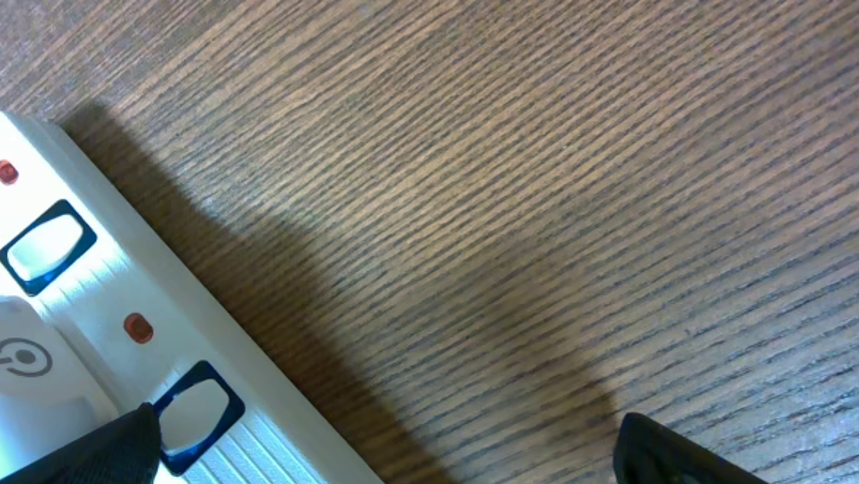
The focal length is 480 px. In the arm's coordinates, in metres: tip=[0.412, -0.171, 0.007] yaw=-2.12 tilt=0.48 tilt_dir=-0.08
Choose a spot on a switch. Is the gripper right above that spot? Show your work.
Switch: pixel (40, 250)
Spot straight below the gripper: (405, 409)
Offset right in the image ≈ -0.086 m
Offset up in the image ≈ 0.037 m
Image right, in the arm's axes = (cos(yaw), sin(yaw)) = (cos(-2.12), sin(-2.12)) = (-0.522, -0.853)
Image up, in the arm's axes = (-sin(yaw), cos(yaw)) = (0.853, -0.522)
Move = offset right × image right + offset up × image up = -0.086 × (-0.522, -0.853) + 0.037 × (0.853, -0.522) = (0.076, 0.054) m
New position = tip + move = (0.412, -0.171) + (0.076, 0.054) = (0.488, -0.117) m
Length of the move = √(0.076² + 0.054²) = 0.093 m
Lined up (within 0.02 m)? 0.093 ≥ 0.02, so no
